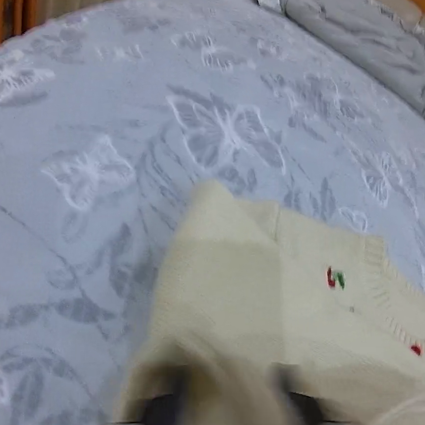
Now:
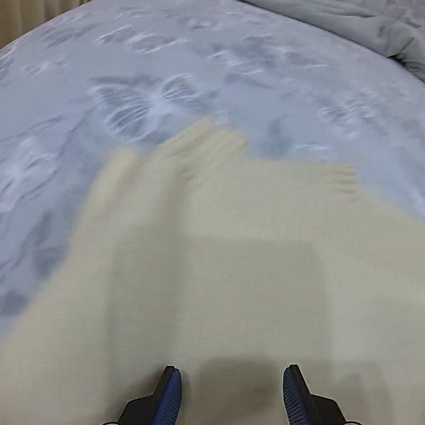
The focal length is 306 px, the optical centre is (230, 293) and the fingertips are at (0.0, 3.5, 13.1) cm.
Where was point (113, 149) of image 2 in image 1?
[194, 177]
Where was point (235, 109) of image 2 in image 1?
[294, 158]
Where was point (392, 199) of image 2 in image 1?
[405, 272]
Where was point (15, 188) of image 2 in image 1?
[91, 188]
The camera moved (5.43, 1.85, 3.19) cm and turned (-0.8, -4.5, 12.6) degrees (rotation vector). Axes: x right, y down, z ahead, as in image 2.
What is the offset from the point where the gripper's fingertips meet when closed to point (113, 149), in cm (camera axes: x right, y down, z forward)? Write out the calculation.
In image 1: (194, 177)
Lens distortion: too large to triangulate
Depth by eye: about 20.3 cm
Right of the camera: about -8.9 cm
Down from the camera: about -11.1 cm
From the fingertips = (right, down, depth) - fingertips = (-8.9, -11.1, 20.3) - (0.0, 3.5, 13.1) = (-8.9, -14.6, 7.2) cm
Between the fingers? no
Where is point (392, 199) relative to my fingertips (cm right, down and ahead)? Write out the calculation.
In image 1: (405, 272)
Lens distortion: noticeable, but triangulation still works here
Without the rotation = (405, 272) rotated by (0.8, 4.5, -12.6) degrees = (429, 224)
Shift in x = 429 - 392 = 37 px
Pixels from centre = 429 - 230 = 199 px
Depth = (focal length * move right - pixels from centre * move ahead) / shift = (306 * 5.43 - 199 * 3.19) / 37 = (1661.58 - 634.81) / 37 = 1026.77 / 37 = 27.8 cm
Right of the camera: about 17.0 cm
Down from the camera: about -9.9 cm
From the fingertips = (right, down, depth) - fingertips = (17.0, -9.9, 27.8) - (0.0, 3.5, 13.1) = (17.0, -13.4, 14.7) cm
Between the fingers? no
